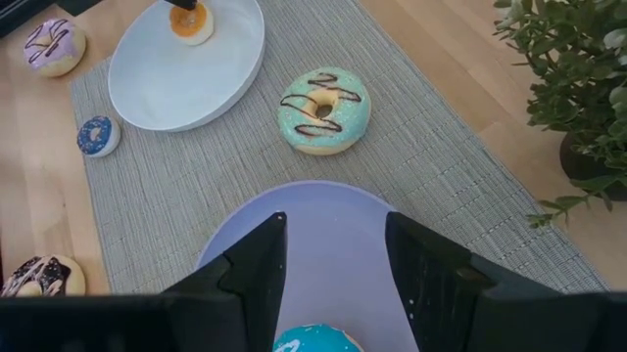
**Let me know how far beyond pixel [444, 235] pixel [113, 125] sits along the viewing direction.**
About 0.110m.

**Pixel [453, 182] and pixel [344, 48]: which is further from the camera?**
Pixel [344, 48].

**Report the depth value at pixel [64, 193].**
About 0.365m.

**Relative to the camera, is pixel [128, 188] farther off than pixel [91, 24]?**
Nope.

